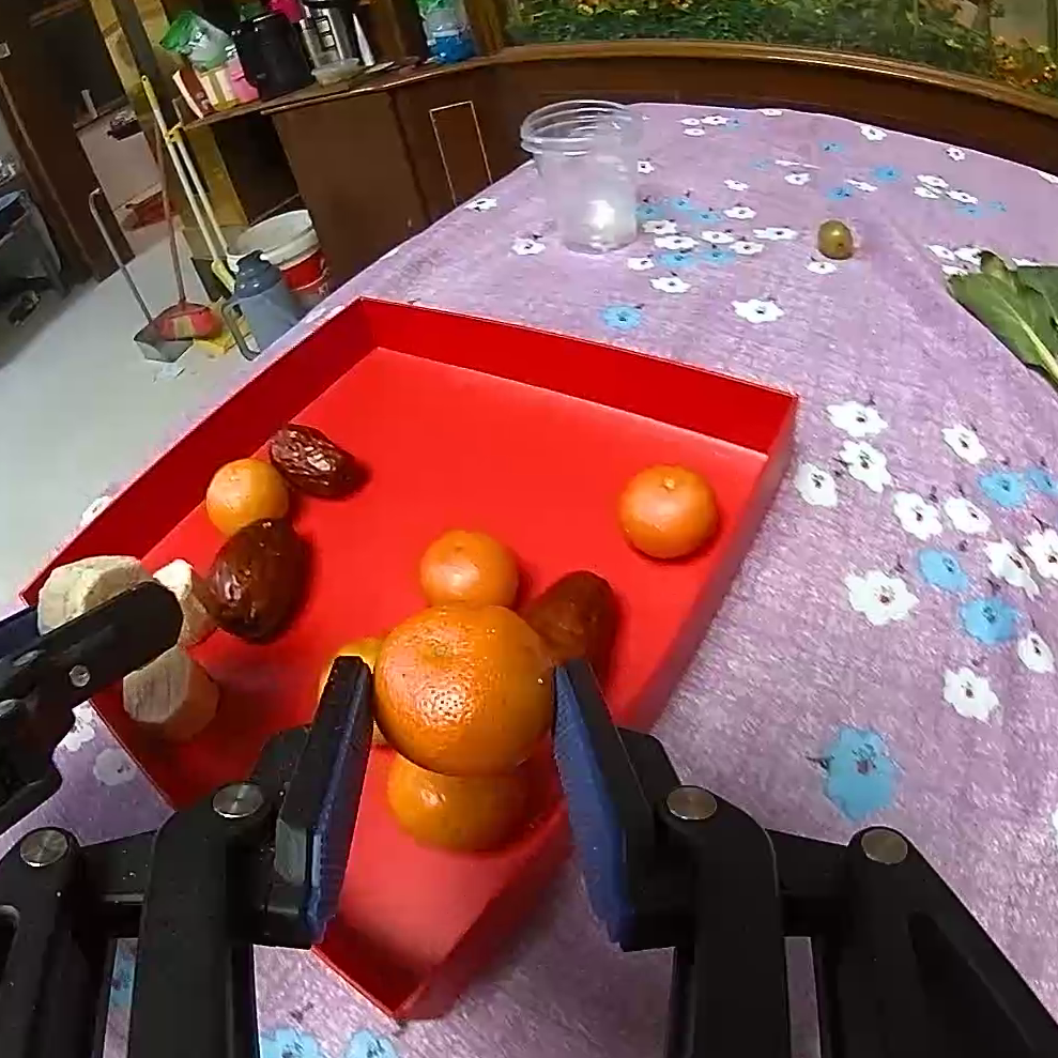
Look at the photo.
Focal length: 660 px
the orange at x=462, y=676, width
Roughly 31 mm
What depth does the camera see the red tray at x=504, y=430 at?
Roughly 286 mm
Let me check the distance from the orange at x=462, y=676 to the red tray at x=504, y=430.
Roughly 190 mm
